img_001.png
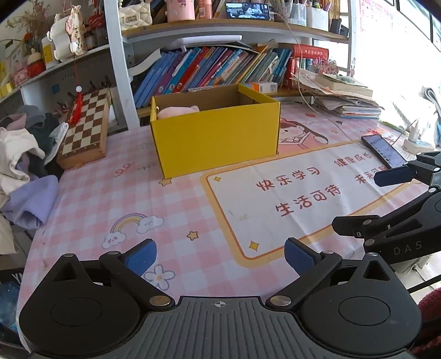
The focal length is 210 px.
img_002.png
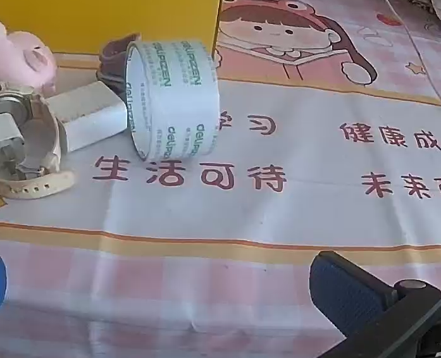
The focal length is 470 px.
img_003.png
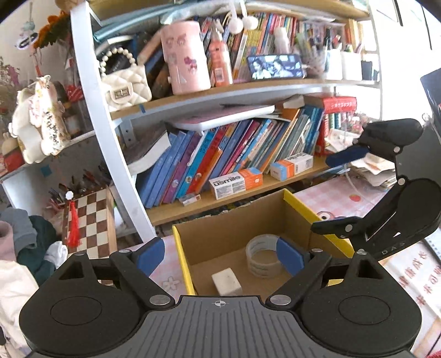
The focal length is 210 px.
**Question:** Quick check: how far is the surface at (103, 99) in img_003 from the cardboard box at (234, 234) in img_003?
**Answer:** 38.8 cm.

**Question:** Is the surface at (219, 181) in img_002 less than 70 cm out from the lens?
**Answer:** Yes.

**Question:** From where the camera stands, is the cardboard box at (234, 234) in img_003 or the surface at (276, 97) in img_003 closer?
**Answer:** The cardboard box at (234, 234) in img_003.

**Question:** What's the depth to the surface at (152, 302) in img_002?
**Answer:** 24.9 cm.

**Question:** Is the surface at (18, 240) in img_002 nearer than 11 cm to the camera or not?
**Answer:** No.

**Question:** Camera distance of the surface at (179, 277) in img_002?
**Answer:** 26.3 cm.

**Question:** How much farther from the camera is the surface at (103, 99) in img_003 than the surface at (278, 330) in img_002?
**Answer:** 8.4 cm.

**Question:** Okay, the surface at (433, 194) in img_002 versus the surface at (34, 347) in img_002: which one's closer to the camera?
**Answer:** The surface at (34, 347) in img_002.

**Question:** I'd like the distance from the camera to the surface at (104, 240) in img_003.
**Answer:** 39.0 cm.

